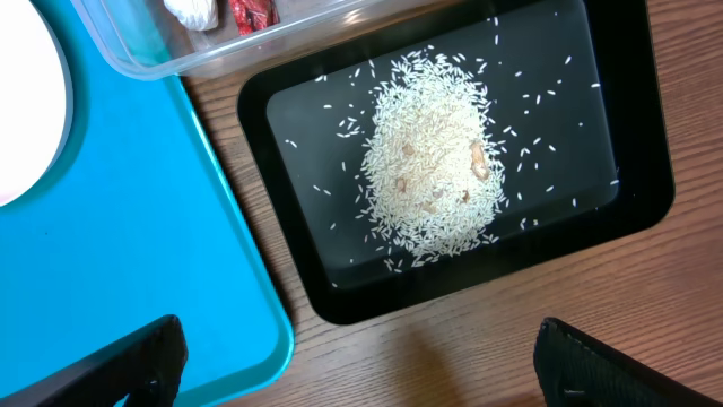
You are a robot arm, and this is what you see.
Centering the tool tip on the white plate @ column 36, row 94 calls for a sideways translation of 23.4 cm left.
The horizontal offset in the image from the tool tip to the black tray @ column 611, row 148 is 19.8 cm right.
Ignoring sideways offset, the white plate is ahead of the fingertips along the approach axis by 19.7 cm.
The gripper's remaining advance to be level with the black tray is 20.7 cm.
